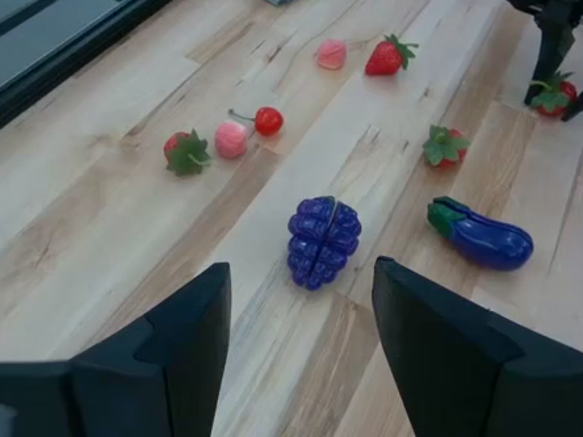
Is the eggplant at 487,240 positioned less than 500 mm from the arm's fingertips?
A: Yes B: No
A
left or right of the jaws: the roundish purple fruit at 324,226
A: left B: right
B
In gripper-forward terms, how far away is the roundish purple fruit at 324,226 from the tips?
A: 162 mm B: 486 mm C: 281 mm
A
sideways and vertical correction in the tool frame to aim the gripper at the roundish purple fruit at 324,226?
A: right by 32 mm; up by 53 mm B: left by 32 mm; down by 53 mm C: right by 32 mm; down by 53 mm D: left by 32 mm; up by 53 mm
C
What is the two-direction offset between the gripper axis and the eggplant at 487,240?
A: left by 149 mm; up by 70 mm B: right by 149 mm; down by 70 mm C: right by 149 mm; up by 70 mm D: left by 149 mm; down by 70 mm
B
